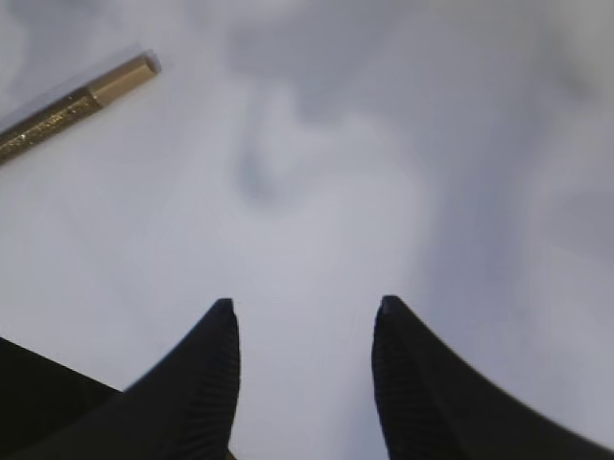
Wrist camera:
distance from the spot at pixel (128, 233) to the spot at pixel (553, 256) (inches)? 9.3 inches
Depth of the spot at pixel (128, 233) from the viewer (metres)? 0.268 metres
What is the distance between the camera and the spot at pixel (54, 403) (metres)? 0.299 metres
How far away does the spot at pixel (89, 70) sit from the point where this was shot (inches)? 9.8 inches
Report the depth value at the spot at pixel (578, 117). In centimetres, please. 24.2 centimetres
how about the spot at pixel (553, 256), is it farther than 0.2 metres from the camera Yes
